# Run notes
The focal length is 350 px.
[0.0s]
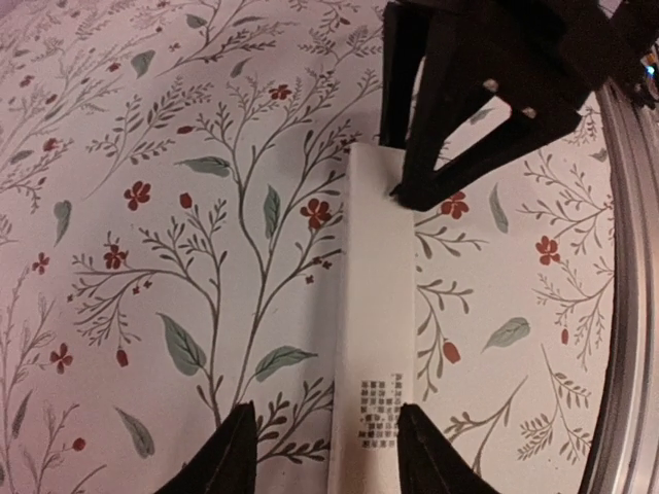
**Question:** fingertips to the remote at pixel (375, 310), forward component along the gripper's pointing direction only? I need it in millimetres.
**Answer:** About 42mm.

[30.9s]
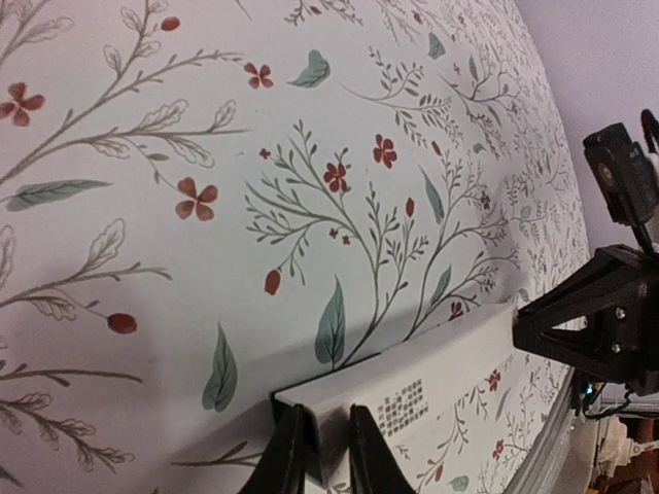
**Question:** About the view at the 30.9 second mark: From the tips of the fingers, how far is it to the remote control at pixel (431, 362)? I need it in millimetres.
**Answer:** About 46mm.

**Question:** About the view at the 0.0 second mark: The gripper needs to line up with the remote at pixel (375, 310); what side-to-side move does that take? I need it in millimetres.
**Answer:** Right 18mm.

